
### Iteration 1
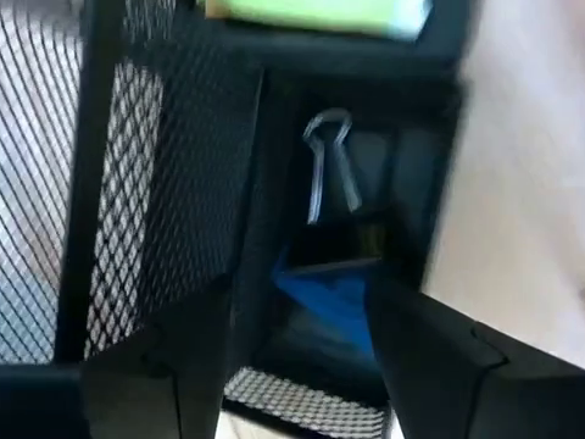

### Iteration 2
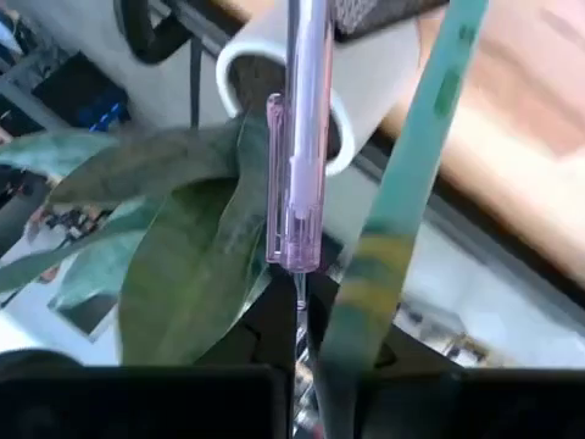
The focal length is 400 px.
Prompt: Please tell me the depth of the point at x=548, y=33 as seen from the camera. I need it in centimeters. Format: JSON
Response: {"answer_cm": 18.2}

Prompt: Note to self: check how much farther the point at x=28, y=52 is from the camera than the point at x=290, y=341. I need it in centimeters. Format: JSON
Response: {"answer_cm": 318.0}

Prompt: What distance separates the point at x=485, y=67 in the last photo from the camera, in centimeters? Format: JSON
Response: {"answer_cm": 21.2}

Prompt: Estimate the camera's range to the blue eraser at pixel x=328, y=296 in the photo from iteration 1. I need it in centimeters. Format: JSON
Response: {"answer_cm": 12.9}

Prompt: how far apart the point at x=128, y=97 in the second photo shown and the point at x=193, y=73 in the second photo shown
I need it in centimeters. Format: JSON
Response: {"answer_cm": 114.7}

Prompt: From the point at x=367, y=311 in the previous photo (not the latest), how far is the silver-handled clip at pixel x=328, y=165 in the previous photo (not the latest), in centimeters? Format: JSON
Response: {"answer_cm": 5.3}

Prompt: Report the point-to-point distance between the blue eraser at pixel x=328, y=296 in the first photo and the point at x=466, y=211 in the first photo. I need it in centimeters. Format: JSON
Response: {"answer_cm": 5.0}

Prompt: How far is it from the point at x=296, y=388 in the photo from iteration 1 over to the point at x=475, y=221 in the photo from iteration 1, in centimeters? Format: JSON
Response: {"answer_cm": 8.3}

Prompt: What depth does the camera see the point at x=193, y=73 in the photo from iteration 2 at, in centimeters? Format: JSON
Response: {"answer_cm": 223.7}

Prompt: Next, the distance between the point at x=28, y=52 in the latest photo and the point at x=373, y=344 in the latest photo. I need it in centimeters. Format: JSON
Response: {"answer_cm": 418.6}

